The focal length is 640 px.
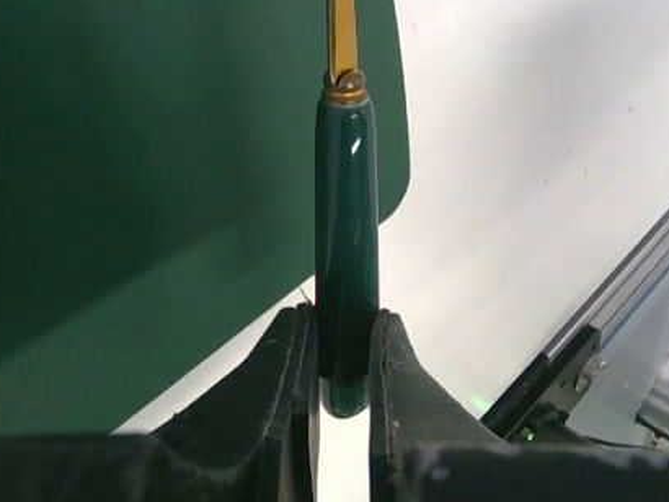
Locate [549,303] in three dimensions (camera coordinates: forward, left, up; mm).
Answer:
(363, -124, -31)

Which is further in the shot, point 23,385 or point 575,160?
point 575,160

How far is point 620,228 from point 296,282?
280 mm

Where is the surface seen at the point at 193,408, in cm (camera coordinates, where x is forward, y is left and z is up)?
(8.6, 1.9, -2.1)

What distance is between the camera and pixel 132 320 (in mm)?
162

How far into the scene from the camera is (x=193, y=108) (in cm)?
14.9

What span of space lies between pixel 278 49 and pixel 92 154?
0.052m

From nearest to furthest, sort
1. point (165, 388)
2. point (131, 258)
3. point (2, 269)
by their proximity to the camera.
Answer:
point (2, 269) < point (131, 258) < point (165, 388)

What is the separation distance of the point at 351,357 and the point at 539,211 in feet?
0.724

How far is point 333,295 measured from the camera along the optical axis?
0.417 feet

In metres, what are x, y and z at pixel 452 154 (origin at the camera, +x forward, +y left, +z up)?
(0.233, -0.044, 0.036)

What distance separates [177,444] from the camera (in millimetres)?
72

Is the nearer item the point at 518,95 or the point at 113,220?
the point at 113,220

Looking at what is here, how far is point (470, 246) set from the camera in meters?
0.270

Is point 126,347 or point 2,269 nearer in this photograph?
point 2,269

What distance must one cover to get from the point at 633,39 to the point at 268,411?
0.958 feet

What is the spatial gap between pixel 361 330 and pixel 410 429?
0.050m

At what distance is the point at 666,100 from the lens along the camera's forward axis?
14.28 inches

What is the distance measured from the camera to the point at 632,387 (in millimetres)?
602

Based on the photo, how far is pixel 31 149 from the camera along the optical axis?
0.414ft

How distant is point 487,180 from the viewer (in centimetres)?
25.7

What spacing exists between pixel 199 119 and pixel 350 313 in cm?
6.0

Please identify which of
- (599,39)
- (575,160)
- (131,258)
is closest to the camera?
(131,258)
